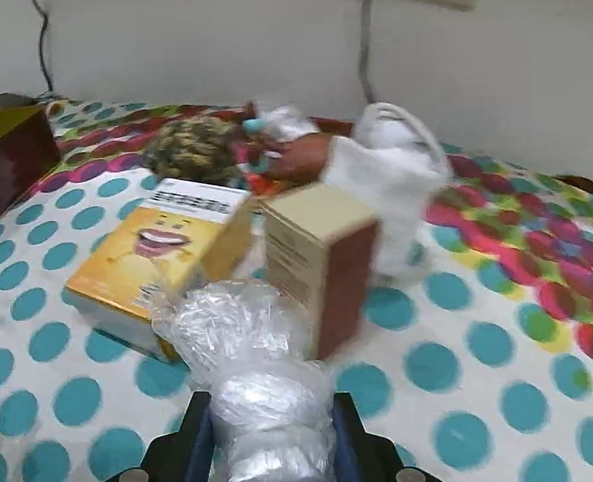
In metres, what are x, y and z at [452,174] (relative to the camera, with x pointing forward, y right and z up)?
(0.262, 0.110, 0.050)

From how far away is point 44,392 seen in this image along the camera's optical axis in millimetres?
138

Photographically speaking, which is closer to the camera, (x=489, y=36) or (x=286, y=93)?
(x=489, y=36)

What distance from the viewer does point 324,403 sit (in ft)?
0.314

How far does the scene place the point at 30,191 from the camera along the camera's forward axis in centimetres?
26.6

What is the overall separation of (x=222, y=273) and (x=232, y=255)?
1.1cm

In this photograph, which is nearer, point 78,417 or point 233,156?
point 78,417

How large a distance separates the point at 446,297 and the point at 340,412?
0.344 feet

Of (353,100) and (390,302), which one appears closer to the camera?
(390,302)

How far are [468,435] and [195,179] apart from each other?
187 millimetres

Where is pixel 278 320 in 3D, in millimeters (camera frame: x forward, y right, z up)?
(116, -5, -24)

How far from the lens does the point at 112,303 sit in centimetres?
14.0

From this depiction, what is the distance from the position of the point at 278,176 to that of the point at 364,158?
2.58 inches

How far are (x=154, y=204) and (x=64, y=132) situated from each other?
25.5cm

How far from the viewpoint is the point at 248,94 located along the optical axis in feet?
1.130

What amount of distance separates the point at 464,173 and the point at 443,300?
128mm

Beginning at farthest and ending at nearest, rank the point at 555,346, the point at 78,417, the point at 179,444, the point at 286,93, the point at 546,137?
the point at 286,93 > the point at 546,137 > the point at 555,346 > the point at 78,417 > the point at 179,444

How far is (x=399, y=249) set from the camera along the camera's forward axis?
16.3 cm

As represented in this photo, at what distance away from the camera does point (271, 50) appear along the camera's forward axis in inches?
12.16

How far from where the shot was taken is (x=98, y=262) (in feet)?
0.514

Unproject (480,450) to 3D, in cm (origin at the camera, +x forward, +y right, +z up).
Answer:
(12.0, 7.1, -7.5)

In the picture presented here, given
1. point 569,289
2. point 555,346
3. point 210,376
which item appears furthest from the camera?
point 569,289

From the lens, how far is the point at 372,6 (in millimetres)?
257
